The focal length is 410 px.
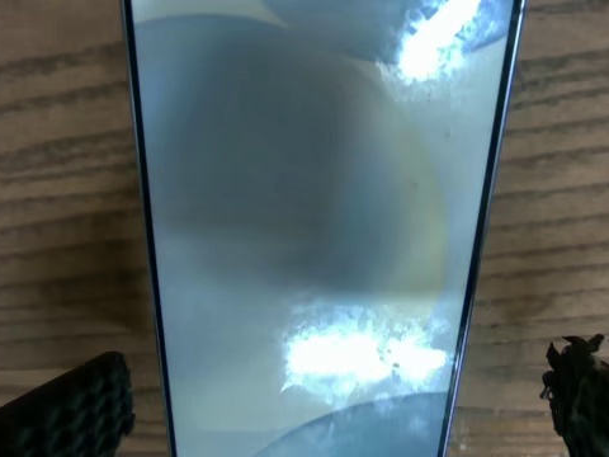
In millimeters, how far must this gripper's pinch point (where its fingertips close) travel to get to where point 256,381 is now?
20

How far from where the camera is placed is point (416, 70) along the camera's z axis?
79 millimetres

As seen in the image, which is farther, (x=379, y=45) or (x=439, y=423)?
(x=439, y=423)

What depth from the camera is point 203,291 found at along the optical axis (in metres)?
0.097

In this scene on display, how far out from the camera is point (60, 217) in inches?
3.99

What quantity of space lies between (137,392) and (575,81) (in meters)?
0.135

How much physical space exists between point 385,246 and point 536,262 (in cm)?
4.2

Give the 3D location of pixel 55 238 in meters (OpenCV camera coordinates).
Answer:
(-0.060, 0.002, 0.103)

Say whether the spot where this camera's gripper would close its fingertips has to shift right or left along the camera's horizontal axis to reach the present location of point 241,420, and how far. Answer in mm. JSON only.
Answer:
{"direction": "left", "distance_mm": 21}

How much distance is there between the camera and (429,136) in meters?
0.083

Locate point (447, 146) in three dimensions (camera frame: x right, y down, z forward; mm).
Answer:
(30, -17, 83)

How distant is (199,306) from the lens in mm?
99

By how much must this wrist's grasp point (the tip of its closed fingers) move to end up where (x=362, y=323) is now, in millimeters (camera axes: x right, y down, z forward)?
(9, -11, 3)

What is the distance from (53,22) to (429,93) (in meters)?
0.078

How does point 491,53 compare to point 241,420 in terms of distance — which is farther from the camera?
point 241,420

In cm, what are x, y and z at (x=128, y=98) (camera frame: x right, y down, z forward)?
(-3.8, -2.8, 9.2)

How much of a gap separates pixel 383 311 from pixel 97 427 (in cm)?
6.4

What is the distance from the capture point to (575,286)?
0.102 m

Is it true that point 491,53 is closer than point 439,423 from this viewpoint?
Yes

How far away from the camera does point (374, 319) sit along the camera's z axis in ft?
0.321

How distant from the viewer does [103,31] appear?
0.088 metres

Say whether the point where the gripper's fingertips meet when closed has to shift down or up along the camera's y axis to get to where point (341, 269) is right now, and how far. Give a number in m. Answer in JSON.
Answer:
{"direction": "up", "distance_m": 0.024}

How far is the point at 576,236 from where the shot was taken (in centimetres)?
9.8

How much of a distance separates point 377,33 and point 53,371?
0.387 ft

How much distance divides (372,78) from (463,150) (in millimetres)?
24
